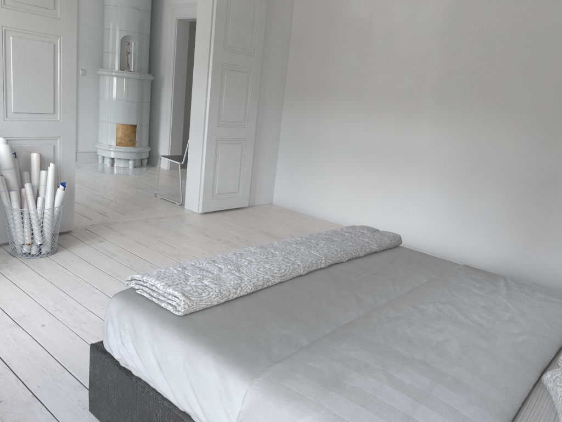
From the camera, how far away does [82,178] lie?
6003 millimetres

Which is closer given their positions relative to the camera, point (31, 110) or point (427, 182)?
point (31, 110)

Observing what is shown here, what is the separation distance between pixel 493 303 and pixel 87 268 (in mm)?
2538

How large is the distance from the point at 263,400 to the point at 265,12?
445 centimetres

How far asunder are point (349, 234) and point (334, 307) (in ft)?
2.72

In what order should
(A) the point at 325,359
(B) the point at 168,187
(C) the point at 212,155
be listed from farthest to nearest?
(B) the point at 168,187, (C) the point at 212,155, (A) the point at 325,359

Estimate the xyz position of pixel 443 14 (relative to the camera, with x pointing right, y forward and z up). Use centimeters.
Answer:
(142, 423, 169)

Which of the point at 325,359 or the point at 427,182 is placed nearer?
the point at 325,359

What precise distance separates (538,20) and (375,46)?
1.44 metres

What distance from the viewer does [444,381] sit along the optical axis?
124 cm

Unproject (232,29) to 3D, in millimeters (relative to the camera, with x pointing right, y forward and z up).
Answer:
(-460, 4657, 1714)

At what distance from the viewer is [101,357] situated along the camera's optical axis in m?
1.70

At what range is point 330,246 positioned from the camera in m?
2.21

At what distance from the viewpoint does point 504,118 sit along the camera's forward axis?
3.99 m

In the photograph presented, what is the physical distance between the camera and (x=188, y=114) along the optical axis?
8.31 m

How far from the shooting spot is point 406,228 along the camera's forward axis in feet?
15.3

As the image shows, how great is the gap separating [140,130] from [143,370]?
5.91 m

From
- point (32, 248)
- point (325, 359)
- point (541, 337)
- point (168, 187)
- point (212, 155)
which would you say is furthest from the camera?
point (168, 187)

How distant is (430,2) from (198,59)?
85.8 inches

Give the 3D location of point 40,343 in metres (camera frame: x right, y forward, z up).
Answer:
(-1.13, 2.29, -0.63)

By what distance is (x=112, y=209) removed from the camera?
474 centimetres

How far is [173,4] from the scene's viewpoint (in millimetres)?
6783

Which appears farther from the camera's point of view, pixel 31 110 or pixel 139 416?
pixel 31 110
